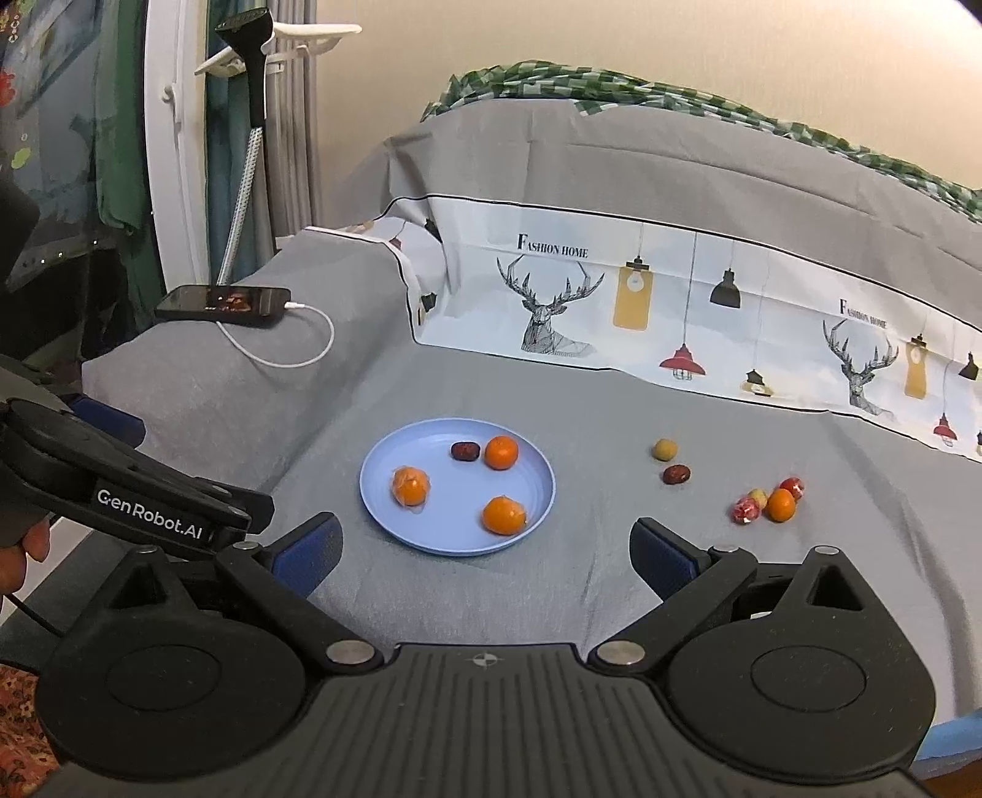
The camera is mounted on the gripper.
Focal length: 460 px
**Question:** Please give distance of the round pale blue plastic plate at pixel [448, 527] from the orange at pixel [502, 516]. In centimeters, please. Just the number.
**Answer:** 5.5

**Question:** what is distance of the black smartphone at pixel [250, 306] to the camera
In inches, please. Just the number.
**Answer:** 17.8

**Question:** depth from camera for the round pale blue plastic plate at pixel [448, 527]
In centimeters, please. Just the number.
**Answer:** 43.3

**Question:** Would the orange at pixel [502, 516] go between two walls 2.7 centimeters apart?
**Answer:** no

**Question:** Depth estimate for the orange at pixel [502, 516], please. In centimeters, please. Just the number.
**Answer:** 42.1

